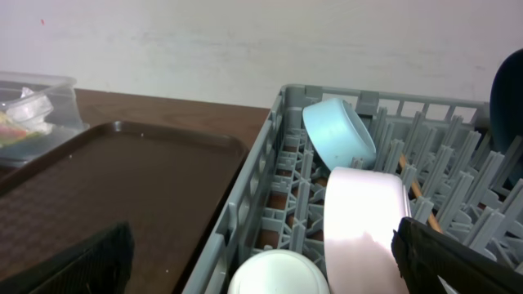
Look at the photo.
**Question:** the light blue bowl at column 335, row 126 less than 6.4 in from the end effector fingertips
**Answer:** no

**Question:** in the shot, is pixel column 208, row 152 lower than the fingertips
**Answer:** no

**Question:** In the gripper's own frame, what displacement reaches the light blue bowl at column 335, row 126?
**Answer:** 3.5 in to the right, then 1.6 in down, then 8.9 in forward

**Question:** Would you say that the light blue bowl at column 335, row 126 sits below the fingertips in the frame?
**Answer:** no

